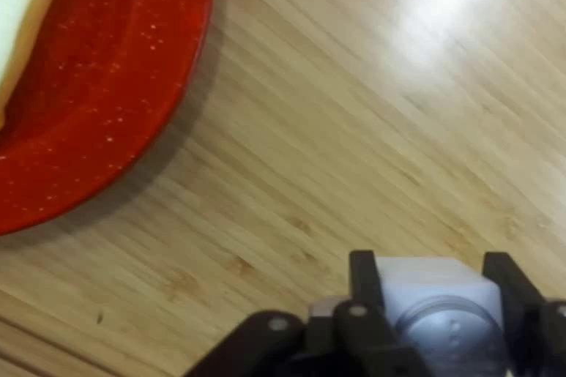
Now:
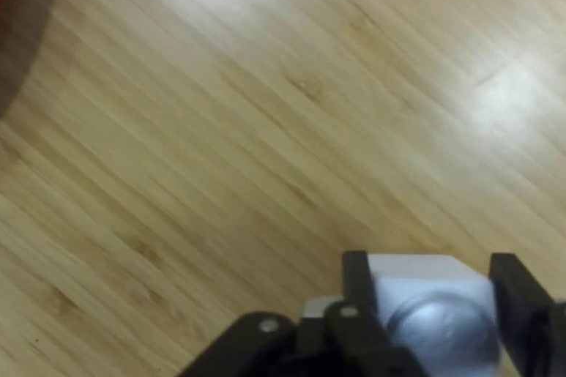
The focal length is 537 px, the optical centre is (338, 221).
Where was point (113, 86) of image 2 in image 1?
[272, 107]
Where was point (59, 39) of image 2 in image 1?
[230, 73]
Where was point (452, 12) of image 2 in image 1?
[520, 39]
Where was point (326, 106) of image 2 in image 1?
[429, 113]
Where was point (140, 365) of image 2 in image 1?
[300, 303]
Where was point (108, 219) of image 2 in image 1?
[273, 205]
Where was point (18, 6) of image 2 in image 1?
[195, 47]
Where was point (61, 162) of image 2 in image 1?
[236, 166]
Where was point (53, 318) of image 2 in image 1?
[237, 276]
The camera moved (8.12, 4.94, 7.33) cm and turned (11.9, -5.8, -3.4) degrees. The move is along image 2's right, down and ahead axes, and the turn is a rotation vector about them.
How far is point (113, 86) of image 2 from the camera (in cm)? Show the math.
In image 1: (272, 107)
Lens distortion: small
Corrected for the turn = (272, 107) rotated by (-11.9, 5.8, 3.4) degrees = (331, 219)
Parallax in x = 331 − 113 = 218 px
Pixels from centre = 331 − 338 = -7 px
Depth = (focal length × move right − pixels from centre × move ahead) / parallax = (537 × 8.12 − (-7) × 7.33) / 218 = (4360.44 − (-51.31)) / 218 = 4411.75 / 218 = 20.2 cm
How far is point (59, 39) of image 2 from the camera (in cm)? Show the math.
In image 1: (230, 73)
Lens distortion: small
Corrected for the turn = (230, 73) rotated by (-11.9, 5.8, 3.4) degrees = (294, 185)
Parallax in x = 294 − 59 = 235 px
Pixels from centre = 294 − 338 = -44 px
Depth = (focal length × move right − pixels from centre × move ahead) / parallax = (537 × 8.12 − (-44) × 7.33) / 235 = (4360.44 − (-322.52)) / 235 = 4682.96 / 235 = 19.9 cm
